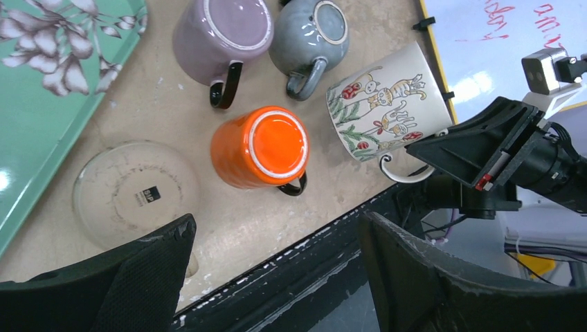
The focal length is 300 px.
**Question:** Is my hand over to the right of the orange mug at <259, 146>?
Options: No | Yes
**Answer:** Yes

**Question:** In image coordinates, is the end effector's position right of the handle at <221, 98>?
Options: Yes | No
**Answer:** Yes

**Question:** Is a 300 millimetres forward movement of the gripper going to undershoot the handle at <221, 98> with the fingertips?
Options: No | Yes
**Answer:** No

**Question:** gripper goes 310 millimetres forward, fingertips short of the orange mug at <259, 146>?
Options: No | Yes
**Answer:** No

